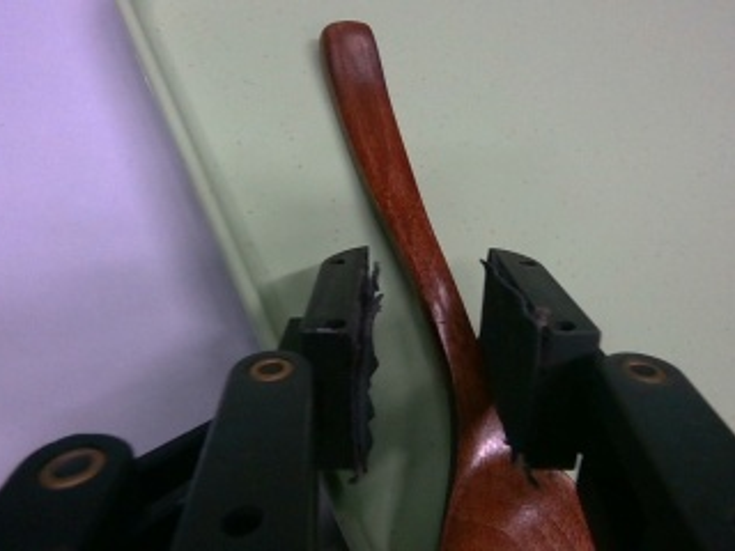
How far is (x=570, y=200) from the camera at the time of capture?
144 millimetres

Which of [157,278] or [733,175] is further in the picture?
[733,175]

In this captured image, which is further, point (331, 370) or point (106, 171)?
point (106, 171)

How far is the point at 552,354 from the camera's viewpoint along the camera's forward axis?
0.07 m

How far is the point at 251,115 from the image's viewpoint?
129 mm

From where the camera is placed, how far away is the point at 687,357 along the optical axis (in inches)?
5.19

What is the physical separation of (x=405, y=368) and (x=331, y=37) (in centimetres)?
9.5

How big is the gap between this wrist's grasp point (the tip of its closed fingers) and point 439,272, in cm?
0.9

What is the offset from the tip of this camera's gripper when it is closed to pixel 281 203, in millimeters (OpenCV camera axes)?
(-33, -25, 8)

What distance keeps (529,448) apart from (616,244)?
0.09 metres

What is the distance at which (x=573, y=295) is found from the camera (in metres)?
0.13

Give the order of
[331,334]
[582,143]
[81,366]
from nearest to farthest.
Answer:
1. [331,334]
2. [81,366]
3. [582,143]

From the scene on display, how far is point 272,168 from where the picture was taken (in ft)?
0.41

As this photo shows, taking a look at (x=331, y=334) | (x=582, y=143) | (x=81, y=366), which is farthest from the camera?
(x=582, y=143)

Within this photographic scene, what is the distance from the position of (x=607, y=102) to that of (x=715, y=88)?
0.06 metres

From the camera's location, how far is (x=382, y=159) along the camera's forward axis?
5.08 inches

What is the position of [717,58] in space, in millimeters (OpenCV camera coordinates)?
(141, -87, 195)

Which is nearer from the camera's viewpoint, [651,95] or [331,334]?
[331,334]

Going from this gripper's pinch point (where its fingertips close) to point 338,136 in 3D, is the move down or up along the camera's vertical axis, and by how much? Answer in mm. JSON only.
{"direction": "up", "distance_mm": 45}

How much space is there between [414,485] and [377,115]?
0.09 m

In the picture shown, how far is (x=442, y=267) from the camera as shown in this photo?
11.6cm

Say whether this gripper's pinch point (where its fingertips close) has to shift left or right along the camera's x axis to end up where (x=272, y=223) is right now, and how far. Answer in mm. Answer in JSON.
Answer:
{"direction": "left", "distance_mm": 35}

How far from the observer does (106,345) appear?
0.337 ft

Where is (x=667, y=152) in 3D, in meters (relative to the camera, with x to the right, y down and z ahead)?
(0.101, -0.041, 0.164)

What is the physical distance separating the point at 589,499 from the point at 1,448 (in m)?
0.10

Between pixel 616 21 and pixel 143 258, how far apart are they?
188 mm

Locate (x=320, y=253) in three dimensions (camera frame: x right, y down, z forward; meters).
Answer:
(-0.011, -0.005, 0.118)
